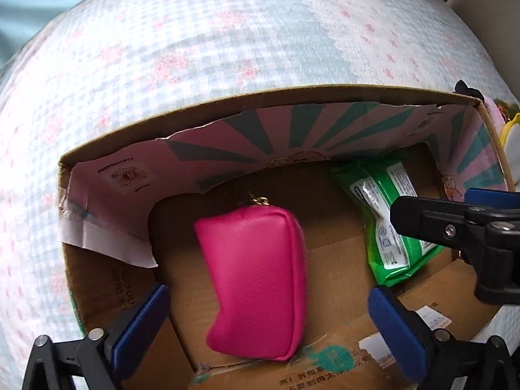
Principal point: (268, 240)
Estimate the offset from the camera to the pink pouch in centimetres, expressed along x right, y down, z forward. [-0.9, 1.6, 12.5]
Output the position of the green packet relative to the camera: x, y, z in centimetres, axes x right, y down, z forward. [8.3, -2.9, 17.3]
